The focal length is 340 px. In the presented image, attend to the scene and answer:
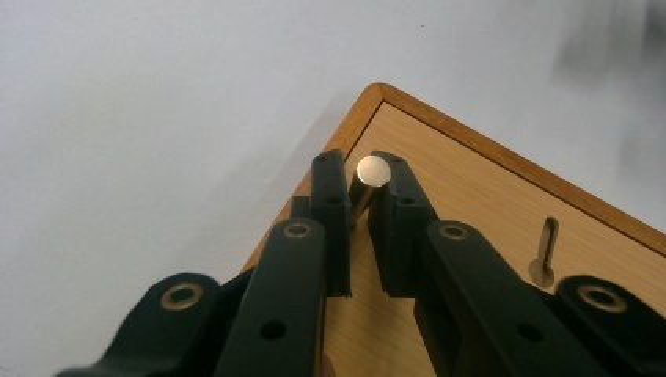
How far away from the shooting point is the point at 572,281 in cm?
6.1

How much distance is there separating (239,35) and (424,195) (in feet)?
0.432

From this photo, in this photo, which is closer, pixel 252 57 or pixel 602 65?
pixel 252 57

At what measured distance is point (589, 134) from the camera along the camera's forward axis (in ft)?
0.583

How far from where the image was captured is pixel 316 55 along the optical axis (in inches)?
6.63

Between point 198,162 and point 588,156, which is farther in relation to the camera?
point 588,156

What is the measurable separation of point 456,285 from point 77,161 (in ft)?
0.459

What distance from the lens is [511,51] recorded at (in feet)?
0.639

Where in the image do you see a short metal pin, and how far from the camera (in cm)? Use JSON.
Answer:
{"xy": [369, 175], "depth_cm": 8.9}

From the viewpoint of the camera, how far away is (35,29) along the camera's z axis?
150mm

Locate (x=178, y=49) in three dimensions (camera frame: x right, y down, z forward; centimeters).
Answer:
(-7.1, -6.4, 15.7)

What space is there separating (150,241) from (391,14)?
16.8 cm

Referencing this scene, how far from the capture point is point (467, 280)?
0.198ft

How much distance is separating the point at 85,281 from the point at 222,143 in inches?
2.68

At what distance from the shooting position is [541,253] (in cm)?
11.9

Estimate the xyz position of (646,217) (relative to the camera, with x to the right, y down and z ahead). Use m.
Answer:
(0.151, 0.014, 0.162)

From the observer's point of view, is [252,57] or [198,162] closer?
[198,162]

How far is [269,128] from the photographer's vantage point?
14.7cm
